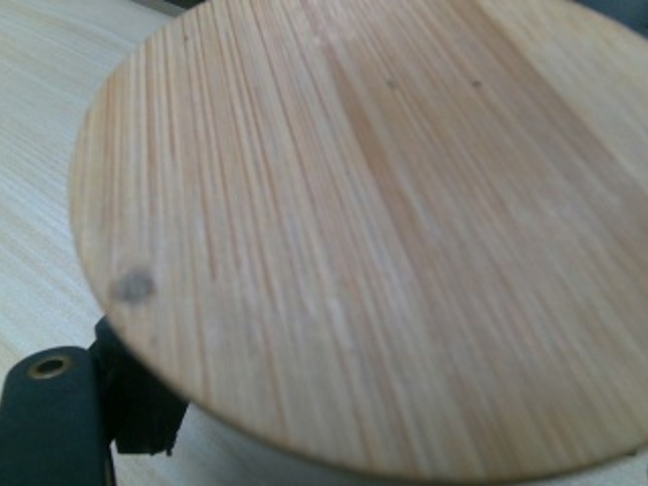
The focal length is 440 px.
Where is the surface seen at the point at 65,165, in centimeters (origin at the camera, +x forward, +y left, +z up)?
(16.0, 9.6, 2.9)

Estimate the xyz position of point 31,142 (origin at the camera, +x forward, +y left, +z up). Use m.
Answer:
(0.167, 0.113, 0.039)

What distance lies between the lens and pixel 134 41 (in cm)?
20.7

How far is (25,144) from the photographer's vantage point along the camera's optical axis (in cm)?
16.6

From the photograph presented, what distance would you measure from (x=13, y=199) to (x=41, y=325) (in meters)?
0.055

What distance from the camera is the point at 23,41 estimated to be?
8.11 inches

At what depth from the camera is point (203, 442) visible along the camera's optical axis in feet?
0.350

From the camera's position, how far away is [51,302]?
12.8cm

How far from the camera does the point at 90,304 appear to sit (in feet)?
0.419

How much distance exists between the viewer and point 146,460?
103 millimetres

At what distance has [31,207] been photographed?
14.8 centimetres

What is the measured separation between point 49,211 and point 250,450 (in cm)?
10.6
